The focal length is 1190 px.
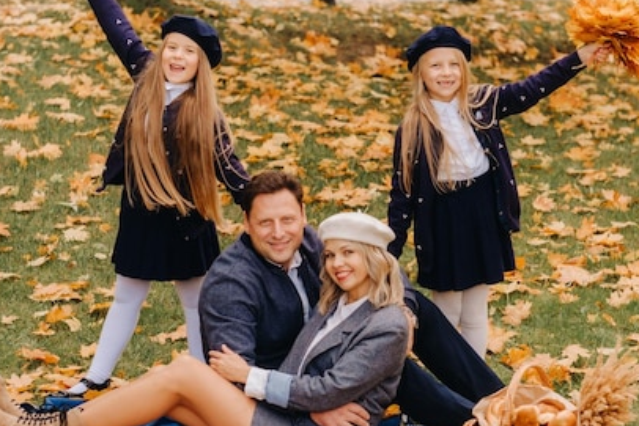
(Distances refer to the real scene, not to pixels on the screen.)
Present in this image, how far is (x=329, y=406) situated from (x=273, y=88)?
5725 mm

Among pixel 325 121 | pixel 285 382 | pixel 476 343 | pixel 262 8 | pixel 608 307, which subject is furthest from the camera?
pixel 262 8

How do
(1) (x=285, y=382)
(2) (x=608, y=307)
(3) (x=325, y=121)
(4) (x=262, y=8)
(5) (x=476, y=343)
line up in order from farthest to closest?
(4) (x=262, y=8)
(3) (x=325, y=121)
(2) (x=608, y=307)
(5) (x=476, y=343)
(1) (x=285, y=382)

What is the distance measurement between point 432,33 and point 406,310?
45.7 inches

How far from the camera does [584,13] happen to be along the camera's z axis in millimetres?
4649

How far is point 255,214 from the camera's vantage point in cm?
439

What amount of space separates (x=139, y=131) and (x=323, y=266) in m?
0.92

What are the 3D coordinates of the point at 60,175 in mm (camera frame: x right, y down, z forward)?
(-1684, -246, 7697)

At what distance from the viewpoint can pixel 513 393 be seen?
4166 millimetres

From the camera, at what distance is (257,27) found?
443 inches

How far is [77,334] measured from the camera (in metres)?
5.75

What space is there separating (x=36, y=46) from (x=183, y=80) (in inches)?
235

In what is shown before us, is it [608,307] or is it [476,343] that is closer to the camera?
[476,343]

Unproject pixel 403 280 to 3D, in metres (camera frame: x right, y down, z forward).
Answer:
(0.32, 0.26, 4.49)

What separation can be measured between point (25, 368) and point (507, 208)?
226cm

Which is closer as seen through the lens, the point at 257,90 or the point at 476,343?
the point at 476,343

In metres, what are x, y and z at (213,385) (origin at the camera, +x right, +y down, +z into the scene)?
(-0.37, 0.60, 4.13)

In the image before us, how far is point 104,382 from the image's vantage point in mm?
4961

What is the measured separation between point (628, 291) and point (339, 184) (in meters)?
2.31

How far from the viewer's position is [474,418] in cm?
434

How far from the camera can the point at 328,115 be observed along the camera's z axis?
30.5ft

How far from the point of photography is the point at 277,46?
10862 mm

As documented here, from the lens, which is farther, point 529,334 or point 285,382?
point 529,334
